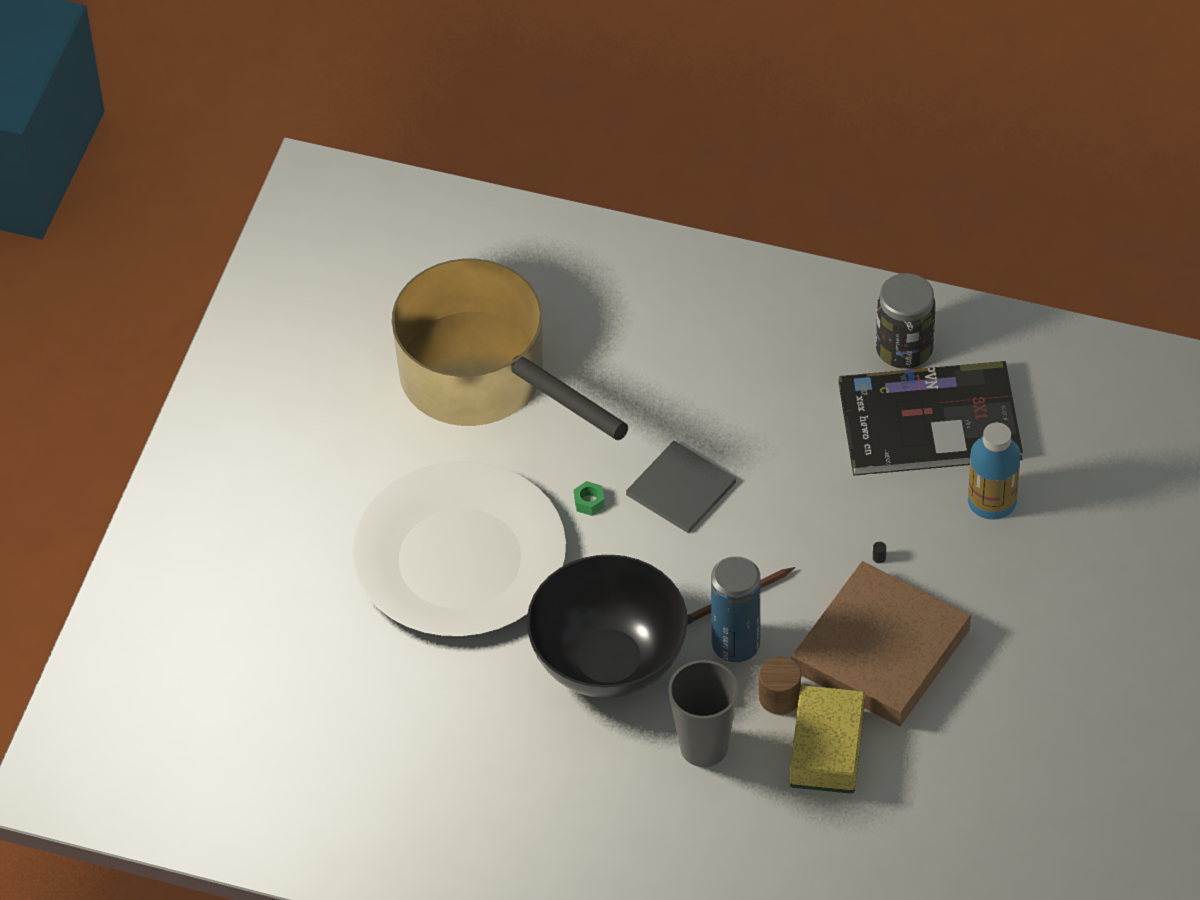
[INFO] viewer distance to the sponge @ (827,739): 15.9 ft
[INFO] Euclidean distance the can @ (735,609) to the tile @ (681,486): 0.9 ft
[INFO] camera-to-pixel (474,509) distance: 16.7 ft
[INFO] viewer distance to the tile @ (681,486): 16.7 ft
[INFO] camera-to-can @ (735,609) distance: 16.0 ft
